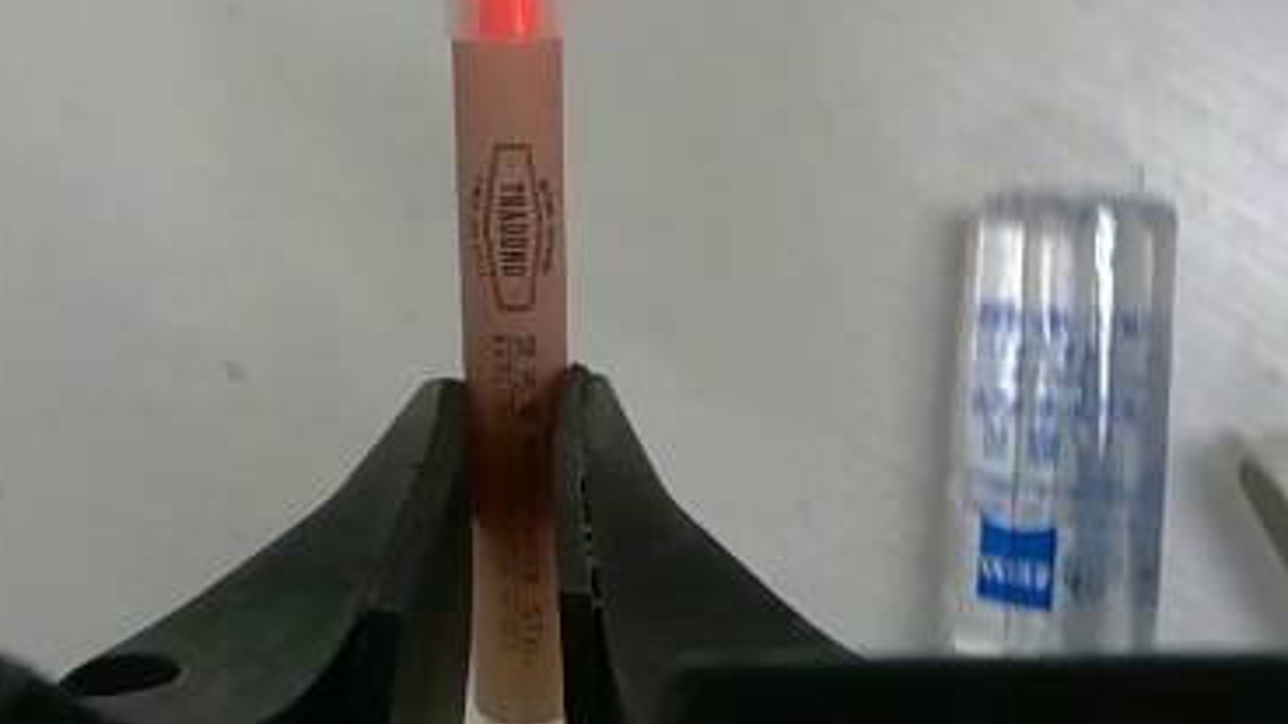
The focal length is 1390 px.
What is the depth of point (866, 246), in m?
0.257
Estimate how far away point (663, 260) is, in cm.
26.3
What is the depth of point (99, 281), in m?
0.283
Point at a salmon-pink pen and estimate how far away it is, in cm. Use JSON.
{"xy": [498, 8], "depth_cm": 13.3}
